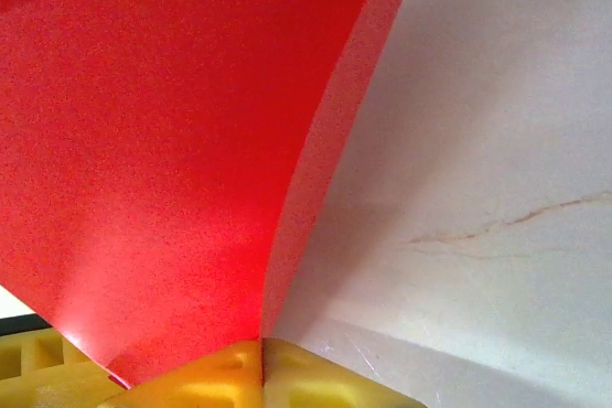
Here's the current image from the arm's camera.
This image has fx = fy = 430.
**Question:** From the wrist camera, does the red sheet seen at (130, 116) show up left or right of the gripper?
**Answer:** left

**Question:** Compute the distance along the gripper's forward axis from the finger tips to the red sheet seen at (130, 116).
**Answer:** 1.6 cm

